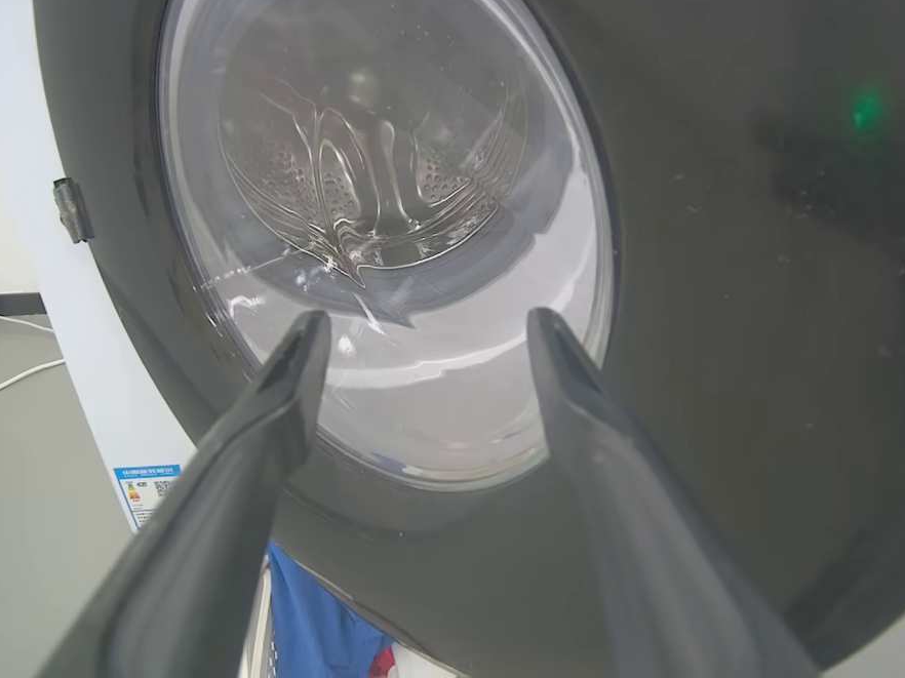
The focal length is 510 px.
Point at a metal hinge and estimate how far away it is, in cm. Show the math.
Position in the image: (72, 207)
Opposite edges: (63, 179), (81, 241)
Size in pixels = sqrt((81 - 63)^2 + (241 - 179)^2) = 65 px
True size: about 4.6 cm
Distance from the camera = focal length * true size / size in pixels = 510 * 4.6 / 65 = 36.1 cm
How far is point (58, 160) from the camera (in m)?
0.37
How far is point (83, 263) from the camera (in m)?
0.42
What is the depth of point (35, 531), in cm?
61.8
